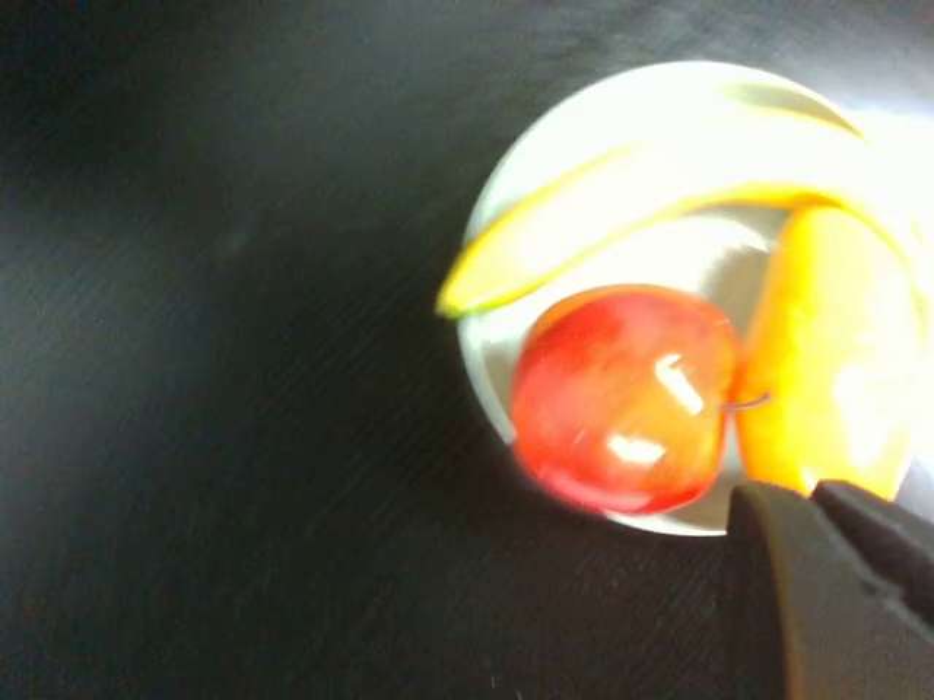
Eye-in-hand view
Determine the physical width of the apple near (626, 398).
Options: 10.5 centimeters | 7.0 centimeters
7.0 centimeters

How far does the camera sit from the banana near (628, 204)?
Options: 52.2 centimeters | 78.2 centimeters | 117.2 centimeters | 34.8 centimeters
34.8 centimeters

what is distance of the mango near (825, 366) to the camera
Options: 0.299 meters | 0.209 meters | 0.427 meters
0.299 meters

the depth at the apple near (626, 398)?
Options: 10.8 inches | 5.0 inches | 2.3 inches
10.8 inches

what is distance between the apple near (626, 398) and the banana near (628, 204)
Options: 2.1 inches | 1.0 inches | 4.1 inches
4.1 inches

